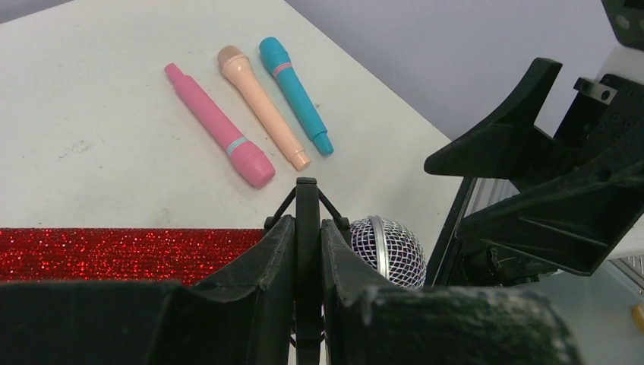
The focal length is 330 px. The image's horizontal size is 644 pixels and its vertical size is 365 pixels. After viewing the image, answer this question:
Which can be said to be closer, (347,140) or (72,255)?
(72,255)

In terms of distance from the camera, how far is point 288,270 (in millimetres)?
112

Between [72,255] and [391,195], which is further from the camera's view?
[391,195]

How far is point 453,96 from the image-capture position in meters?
0.706

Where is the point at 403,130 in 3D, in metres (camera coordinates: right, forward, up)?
(0.171, 0.673, 0.115)

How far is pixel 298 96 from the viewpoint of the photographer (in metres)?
0.557

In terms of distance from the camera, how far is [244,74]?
0.524 metres

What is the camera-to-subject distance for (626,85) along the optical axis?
19.2 cm

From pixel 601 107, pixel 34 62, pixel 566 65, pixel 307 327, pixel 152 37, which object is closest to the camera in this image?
pixel 307 327

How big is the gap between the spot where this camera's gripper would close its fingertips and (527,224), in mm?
138

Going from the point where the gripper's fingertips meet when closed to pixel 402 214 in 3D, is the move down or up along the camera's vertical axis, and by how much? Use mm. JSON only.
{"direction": "down", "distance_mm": 31}

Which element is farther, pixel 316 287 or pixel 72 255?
pixel 72 255

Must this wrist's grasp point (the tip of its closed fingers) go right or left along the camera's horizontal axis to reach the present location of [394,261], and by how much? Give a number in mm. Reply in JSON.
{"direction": "right", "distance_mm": 39}

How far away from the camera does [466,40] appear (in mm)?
623

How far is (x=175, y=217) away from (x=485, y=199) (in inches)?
23.26

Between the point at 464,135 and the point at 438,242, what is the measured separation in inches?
13.91

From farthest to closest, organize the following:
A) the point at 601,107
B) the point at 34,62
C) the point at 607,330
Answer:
1. the point at 607,330
2. the point at 34,62
3. the point at 601,107

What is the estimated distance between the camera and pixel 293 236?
0.129 m

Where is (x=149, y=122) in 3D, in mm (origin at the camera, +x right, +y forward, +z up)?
(-242, 465, 91)

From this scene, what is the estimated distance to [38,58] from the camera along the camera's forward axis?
44.1 centimetres

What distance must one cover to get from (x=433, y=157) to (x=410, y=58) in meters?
0.500

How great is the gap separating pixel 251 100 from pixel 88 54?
0.240 m

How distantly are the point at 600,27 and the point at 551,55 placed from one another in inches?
2.76

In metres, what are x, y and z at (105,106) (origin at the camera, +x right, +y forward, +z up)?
(-0.297, 0.450, 0.111)

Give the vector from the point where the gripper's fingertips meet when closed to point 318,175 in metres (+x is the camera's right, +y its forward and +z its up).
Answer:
(0.003, 0.391, 0.035)

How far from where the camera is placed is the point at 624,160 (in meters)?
0.167

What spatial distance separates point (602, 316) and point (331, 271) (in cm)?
86.1
